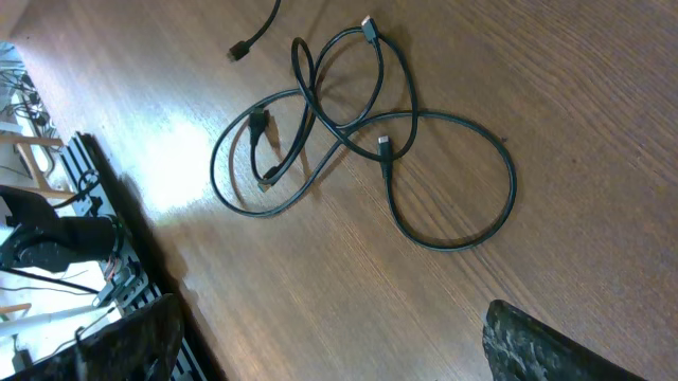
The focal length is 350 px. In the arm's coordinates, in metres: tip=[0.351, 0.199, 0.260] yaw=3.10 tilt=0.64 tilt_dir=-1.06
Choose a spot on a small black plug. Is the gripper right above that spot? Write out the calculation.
Small black plug: pixel (238, 51)
Where the gripper would land: (435, 252)
Error right in the picture ≈ -0.248 m
Error up in the picture ≈ 0.257 m
Picture right, in the arm's axes = (cos(yaw), sin(yaw)) = (cos(3.10), sin(3.10)) = (-0.999, 0.042)
Picture up, in the arm's axes = (-sin(yaw), cos(yaw)) = (-0.042, -0.999)
Move = error right · picture right + error up · picture up = -0.248 · (-0.999, 0.042) + 0.257 · (-0.042, -0.999) = (0.237, -0.267) m
Target = tip + move = (0.351, 0.199) + (0.237, -0.267) = (0.588, -0.068) m
Length of the move = √(0.237² + (-0.267)²) = 0.357 m
Lined up (within 0.02 m)? 0.357 ≥ 0.02, so no
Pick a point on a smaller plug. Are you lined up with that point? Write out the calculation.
Smaller plug: pixel (257, 122)
Where the gripper would land: (435, 252)
Error right in the picture ≈ -0.210 m
Error up in the picture ≈ 0.153 m
Picture right, in the arm's axes = (cos(yaw), sin(yaw)) = (cos(3.10), sin(3.10)) = (-0.999, 0.042)
Picture up, in the arm's axes = (-sin(yaw), cos(yaw)) = (-0.042, -0.999)
Move = error right · picture right + error up · picture up = -0.210 · (-0.999, 0.042) + 0.153 · (-0.042, -0.999) = (0.203, -0.162) m
Target = tip + move = (0.351, 0.199) + (0.203, -0.162) = (0.554, 0.037) m
Length of the move = √(0.203² + (-0.162)²) = 0.260 m
Lined up (within 0.02 m)? 0.260 ≥ 0.02, so no
